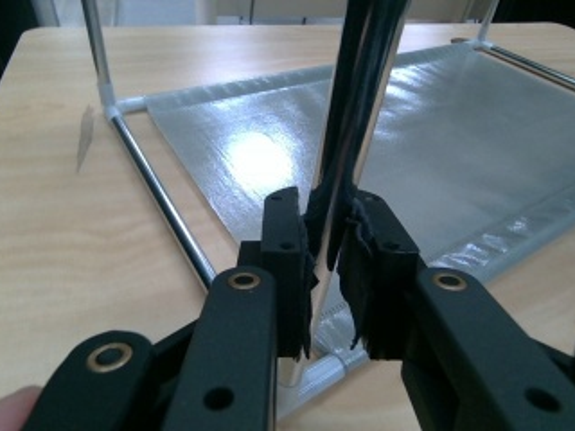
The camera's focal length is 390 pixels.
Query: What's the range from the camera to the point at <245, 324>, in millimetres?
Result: roughly 62 mm
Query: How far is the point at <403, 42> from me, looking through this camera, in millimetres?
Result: roughly 512 mm
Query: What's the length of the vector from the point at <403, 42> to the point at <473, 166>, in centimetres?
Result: roughly 27.8 cm
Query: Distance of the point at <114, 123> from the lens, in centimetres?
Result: roughly 30.3 cm
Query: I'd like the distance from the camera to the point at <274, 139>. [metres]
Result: roughly 0.308 m
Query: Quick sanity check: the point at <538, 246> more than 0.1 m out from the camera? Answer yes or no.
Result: yes
